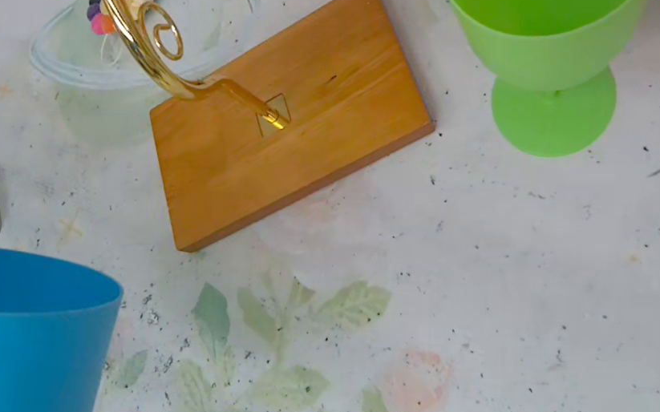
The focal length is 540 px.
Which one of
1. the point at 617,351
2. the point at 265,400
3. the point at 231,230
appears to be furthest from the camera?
the point at 231,230

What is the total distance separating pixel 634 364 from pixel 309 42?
288mm

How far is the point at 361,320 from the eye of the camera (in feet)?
1.220

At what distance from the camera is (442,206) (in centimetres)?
36.2

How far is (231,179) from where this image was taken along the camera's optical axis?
408mm

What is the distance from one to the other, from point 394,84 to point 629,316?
19.5cm

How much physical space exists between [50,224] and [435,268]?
0.358 m

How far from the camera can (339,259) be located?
38.5cm

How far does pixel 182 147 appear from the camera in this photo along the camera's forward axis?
43.1 centimetres

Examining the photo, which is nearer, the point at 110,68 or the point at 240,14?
the point at 240,14

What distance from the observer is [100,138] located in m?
0.499

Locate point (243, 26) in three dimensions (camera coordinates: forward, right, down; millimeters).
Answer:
(456, -75, -146)

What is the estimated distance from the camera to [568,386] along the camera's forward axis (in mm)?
317

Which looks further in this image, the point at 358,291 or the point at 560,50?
the point at 358,291

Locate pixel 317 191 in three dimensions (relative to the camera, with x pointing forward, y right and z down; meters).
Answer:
(0.402, -0.009, -0.011)

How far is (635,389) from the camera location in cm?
30.4

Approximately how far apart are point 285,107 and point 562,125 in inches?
7.62

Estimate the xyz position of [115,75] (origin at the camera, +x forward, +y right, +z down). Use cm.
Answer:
(50.5, -20.3, -11.6)

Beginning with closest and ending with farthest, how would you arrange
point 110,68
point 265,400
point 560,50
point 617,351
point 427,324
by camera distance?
point 560,50
point 617,351
point 427,324
point 265,400
point 110,68

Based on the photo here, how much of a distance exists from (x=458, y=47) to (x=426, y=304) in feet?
0.555

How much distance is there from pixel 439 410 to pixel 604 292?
0.390 feet

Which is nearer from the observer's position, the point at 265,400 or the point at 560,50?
the point at 560,50

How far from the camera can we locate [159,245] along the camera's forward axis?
17.71 inches
